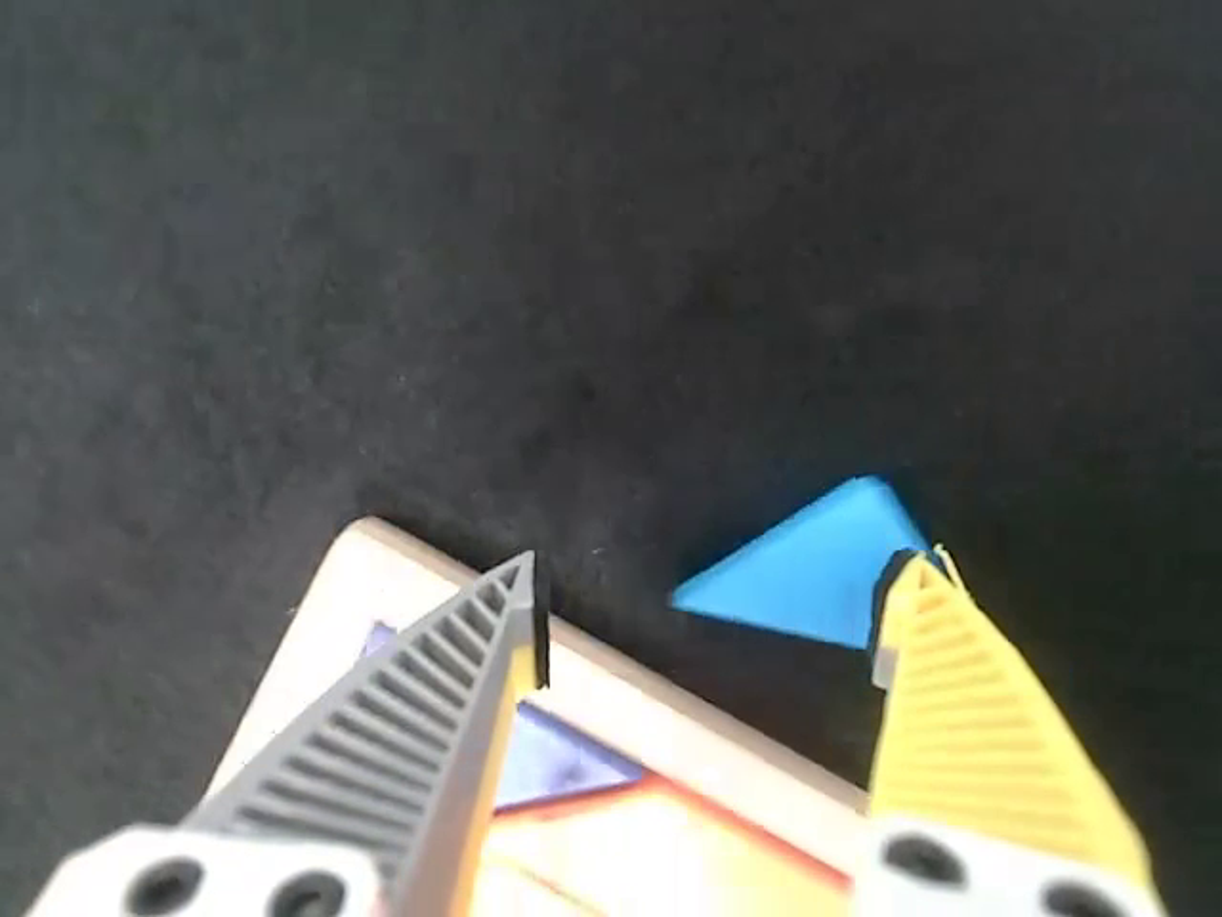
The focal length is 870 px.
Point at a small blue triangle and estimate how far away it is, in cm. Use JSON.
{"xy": [800, 575], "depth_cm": 13.5}
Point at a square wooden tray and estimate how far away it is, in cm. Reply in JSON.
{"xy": [707, 747], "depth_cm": 13.9}
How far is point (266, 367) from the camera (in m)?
0.137
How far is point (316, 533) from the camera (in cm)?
14.2
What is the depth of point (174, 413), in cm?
14.0
